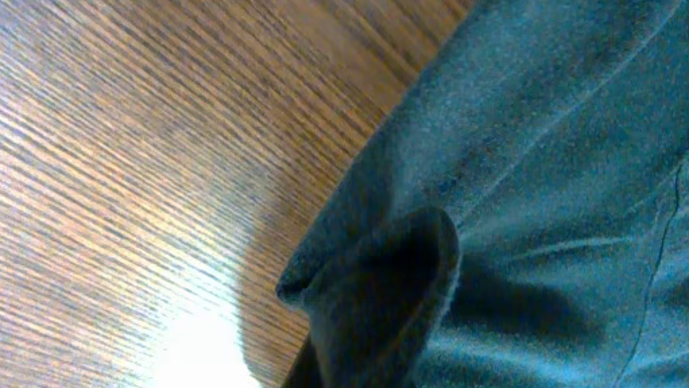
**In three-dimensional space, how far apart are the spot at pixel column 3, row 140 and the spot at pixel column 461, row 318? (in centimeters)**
13.2 cm

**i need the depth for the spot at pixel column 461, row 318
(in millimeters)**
144 mm

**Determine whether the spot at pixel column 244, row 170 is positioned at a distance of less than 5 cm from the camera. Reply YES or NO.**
NO

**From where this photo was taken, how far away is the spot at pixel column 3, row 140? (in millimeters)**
91 mm

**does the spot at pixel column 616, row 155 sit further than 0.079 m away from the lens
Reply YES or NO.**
YES

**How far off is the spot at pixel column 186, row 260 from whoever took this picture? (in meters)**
0.113 m

